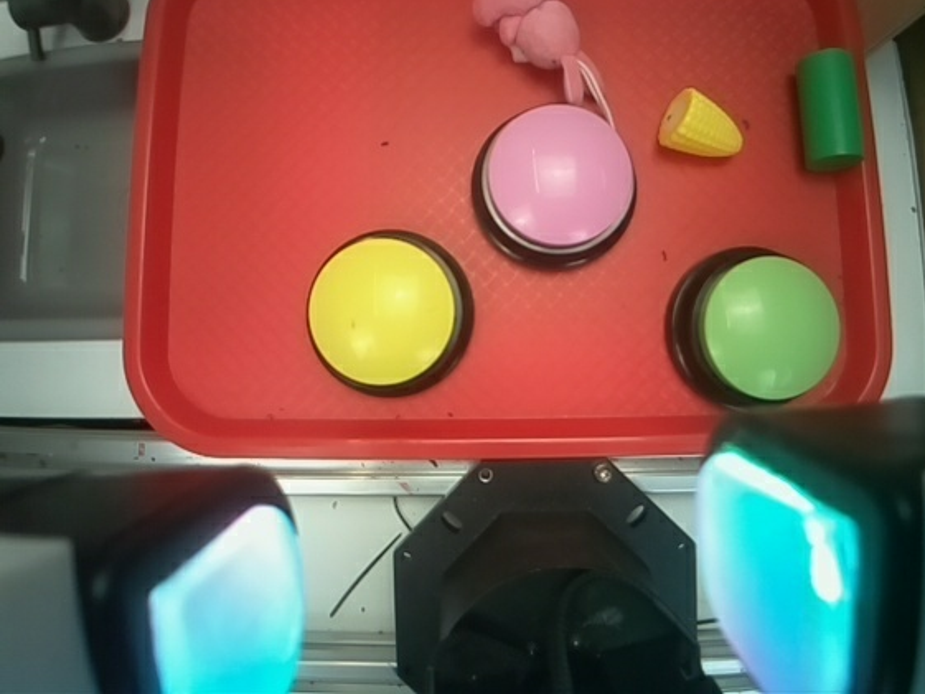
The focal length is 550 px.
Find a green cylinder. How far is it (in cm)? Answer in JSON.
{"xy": [830, 111], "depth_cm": 27.8}
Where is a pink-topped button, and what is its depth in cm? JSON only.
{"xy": [558, 183], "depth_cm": 25.8}
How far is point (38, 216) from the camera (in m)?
0.307
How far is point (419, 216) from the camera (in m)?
0.294
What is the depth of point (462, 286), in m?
0.276
